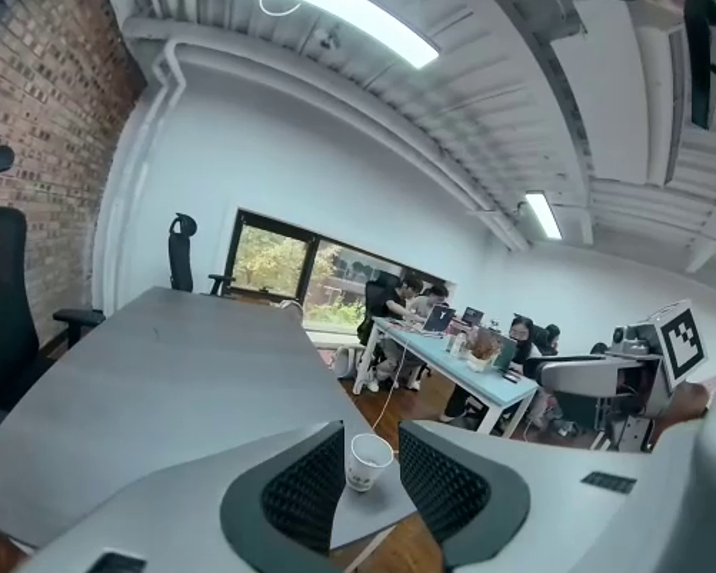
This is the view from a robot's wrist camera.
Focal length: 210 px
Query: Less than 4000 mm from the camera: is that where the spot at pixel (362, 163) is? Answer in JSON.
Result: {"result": true}
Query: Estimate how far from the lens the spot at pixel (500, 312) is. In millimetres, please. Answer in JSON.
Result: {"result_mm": 3674}
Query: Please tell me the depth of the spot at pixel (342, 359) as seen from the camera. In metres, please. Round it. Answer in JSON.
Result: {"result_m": 1.95}
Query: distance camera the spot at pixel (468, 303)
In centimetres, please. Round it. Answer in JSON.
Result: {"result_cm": 422}
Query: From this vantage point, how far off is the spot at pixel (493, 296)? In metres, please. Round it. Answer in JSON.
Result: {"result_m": 3.87}
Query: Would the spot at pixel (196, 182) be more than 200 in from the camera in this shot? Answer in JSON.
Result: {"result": false}
